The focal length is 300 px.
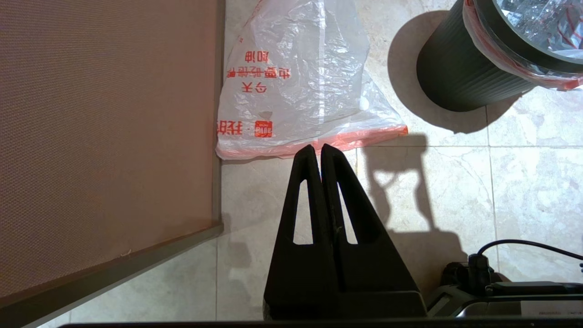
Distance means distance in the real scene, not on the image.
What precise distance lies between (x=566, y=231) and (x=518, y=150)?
0.205m

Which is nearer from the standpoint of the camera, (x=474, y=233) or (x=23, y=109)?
(x=23, y=109)

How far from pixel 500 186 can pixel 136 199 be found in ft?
2.384

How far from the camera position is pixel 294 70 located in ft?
1.869

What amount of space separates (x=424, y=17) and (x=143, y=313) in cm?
92.2

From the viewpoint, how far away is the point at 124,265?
10.66 inches

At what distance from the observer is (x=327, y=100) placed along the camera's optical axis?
0.586 metres

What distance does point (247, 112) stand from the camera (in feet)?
1.931

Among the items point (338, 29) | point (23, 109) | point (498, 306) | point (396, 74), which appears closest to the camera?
point (23, 109)

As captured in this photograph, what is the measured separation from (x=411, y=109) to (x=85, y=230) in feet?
2.148

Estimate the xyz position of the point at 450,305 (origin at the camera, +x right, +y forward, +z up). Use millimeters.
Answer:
(247, 456, -216)

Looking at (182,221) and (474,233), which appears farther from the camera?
(474,233)

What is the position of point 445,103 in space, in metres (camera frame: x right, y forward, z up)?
(0.345, 0.662, 0.140)

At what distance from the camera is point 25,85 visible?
0.184 metres

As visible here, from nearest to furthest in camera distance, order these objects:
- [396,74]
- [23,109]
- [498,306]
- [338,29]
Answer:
1. [23,109]
2. [498,306]
3. [338,29]
4. [396,74]

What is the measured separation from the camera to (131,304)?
62.6 centimetres

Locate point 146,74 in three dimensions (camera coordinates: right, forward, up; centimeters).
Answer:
(-16.2, 33.7, 10.3)

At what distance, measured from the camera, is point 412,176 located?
667 millimetres

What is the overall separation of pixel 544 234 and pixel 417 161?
0.321 metres

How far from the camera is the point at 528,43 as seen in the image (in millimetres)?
397

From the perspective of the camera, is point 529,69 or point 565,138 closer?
point 529,69

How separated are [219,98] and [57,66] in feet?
1.479

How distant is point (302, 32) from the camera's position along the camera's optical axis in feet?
1.829
